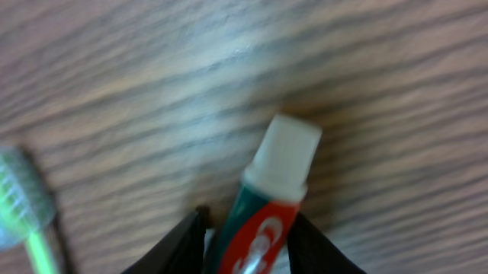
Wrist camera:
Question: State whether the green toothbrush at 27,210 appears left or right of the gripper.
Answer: left

